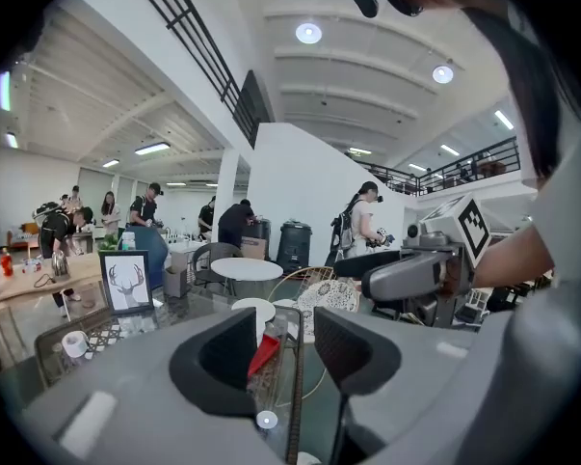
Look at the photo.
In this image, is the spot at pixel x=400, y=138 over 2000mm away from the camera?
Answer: Yes.
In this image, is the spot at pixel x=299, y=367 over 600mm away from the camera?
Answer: No.
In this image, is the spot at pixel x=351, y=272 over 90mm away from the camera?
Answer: Yes.
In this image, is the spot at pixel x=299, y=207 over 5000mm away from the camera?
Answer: No.
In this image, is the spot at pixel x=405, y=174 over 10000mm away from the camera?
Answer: No.
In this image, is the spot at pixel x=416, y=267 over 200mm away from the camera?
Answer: No.
